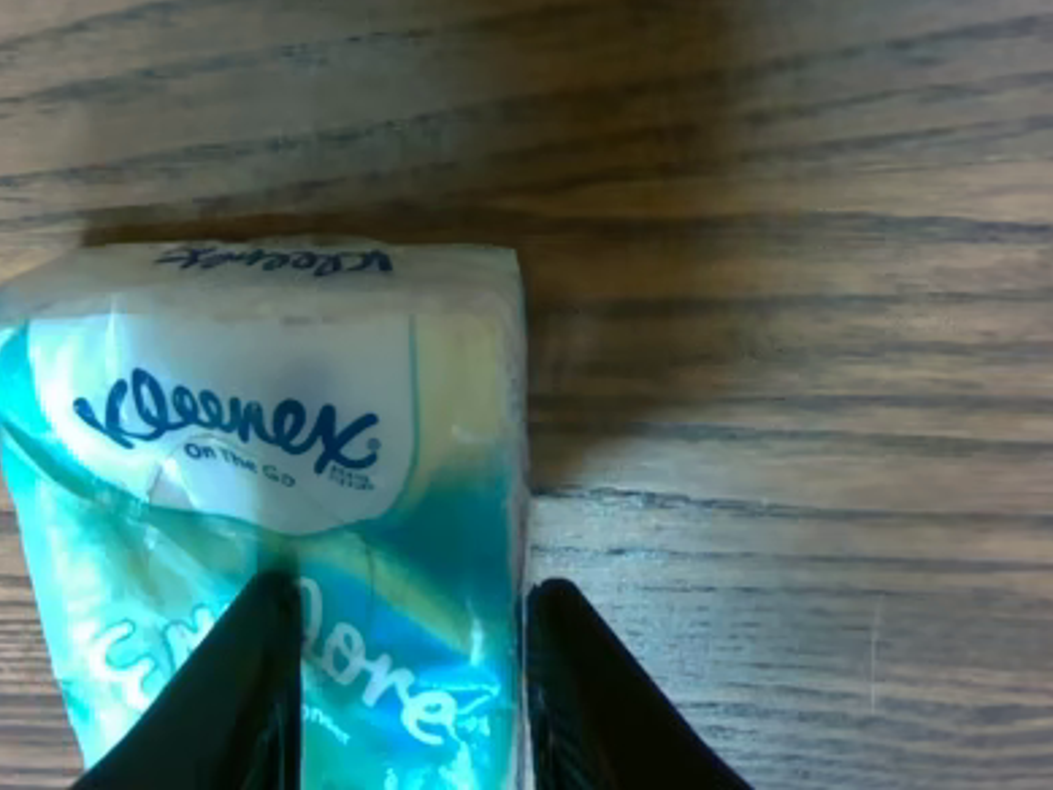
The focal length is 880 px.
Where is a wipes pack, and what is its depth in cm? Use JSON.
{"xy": [244, 399], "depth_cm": 8.1}
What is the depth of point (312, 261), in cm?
9.1
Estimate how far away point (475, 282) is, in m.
0.085
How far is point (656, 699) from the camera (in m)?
0.067
